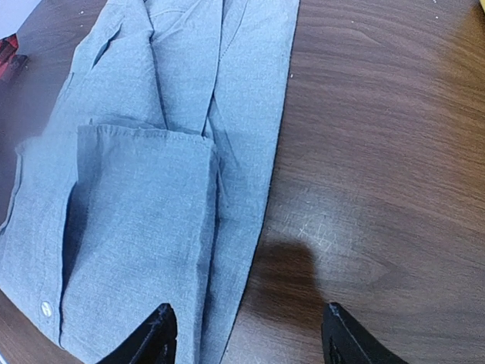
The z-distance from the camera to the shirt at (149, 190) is 17.1 centimeters.
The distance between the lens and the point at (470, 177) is 14.0 centimeters.
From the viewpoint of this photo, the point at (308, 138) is 17.6 centimeters away.
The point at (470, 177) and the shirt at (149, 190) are 23.2 centimeters apart.
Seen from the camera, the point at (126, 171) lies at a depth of 17.5 centimeters.
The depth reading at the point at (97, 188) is 16.8 centimeters.
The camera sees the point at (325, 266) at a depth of 15.1 centimeters.
